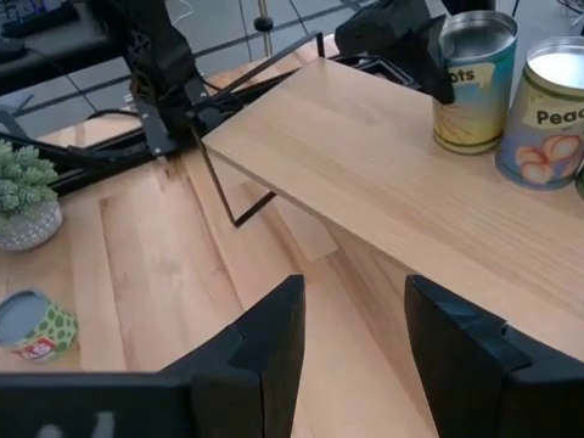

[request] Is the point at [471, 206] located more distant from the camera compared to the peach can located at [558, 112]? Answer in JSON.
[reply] {"value": true}
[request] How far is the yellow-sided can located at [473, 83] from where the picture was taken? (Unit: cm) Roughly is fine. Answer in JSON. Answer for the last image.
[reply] {"value_cm": 29}
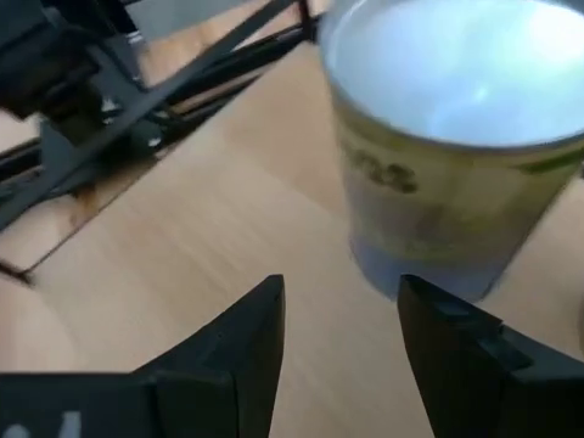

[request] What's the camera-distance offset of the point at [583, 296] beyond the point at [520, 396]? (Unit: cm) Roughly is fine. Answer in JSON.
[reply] {"value_cm": 9}
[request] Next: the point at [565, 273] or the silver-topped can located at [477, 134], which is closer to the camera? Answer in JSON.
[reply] {"value": "silver-topped can located at [477, 134]"}
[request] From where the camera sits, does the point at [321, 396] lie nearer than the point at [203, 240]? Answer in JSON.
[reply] {"value": true}
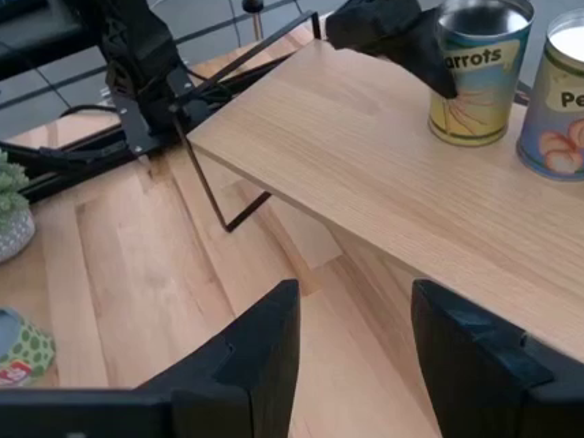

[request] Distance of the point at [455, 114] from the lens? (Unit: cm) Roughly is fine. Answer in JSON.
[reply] {"value_cm": 34}
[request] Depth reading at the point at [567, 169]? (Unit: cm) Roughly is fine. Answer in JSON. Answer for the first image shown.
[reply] {"value_cm": 29}
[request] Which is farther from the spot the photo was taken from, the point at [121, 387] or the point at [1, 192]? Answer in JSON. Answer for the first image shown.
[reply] {"value": "point at [1, 192]"}
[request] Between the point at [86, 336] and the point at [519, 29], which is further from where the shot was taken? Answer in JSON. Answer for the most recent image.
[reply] {"value": "point at [86, 336]"}
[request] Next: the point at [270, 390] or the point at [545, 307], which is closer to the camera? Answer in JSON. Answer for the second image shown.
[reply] {"value": "point at [270, 390]"}
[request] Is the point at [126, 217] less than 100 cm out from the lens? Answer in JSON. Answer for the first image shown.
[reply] {"value": true}
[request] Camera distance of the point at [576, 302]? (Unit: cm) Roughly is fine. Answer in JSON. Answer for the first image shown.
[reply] {"value_cm": 25}
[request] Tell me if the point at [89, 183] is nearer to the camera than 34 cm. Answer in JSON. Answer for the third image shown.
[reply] {"value": false}
